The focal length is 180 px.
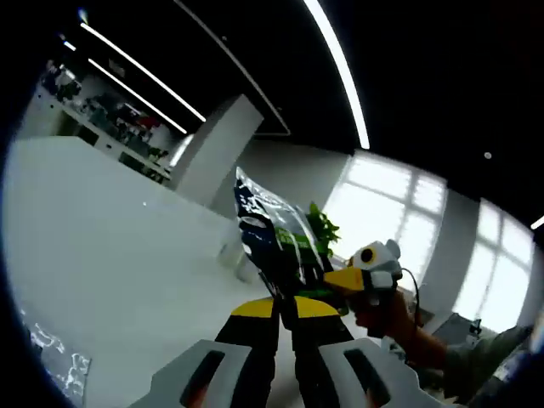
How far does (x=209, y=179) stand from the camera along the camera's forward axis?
281.2 cm

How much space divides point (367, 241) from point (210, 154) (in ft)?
8.911

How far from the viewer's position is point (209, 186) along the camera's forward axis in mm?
2854

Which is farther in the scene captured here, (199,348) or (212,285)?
(212,285)

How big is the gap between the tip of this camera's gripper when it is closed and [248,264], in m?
0.215

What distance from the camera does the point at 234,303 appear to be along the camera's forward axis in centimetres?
22.4

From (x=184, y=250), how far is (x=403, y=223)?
2558mm

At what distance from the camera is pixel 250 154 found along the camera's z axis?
4025 millimetres

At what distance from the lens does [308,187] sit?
9.691 feet

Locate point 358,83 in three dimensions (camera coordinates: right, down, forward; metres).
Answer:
(0.973, -1.654, 1.668)

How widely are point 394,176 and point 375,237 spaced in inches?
39.90

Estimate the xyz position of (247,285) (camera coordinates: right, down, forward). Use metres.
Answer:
(-0.063, 0.132, 0.318)

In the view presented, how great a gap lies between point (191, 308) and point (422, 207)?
2.776 m

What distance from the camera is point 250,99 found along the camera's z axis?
9.394 ft

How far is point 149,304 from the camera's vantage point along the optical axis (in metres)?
0.119

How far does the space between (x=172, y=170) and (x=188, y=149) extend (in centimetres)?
46.4

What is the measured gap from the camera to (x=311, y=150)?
3208mm

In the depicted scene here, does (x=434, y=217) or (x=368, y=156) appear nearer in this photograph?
(x=434, y=217)

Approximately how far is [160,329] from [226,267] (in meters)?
0.246

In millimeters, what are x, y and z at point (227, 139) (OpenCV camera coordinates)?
(-911, -1278, 2782)

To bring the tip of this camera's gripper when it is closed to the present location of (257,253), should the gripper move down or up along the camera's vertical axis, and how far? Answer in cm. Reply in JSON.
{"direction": "up", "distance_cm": 2.2}

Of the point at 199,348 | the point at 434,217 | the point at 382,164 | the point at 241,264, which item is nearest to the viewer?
the point at 199,348

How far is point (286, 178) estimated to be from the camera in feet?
10.582

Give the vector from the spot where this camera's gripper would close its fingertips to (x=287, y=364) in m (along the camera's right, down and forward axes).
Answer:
(0.010, 0.107, 0.018)

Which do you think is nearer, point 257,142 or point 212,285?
point 212,285

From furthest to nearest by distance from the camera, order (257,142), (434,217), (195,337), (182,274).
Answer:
1. (257,142)
2. (434,217)
3. (182,274)
4. (195,337)

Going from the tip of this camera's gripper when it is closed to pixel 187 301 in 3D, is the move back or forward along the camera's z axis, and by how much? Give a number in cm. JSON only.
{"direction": "forward", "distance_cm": 4.2}
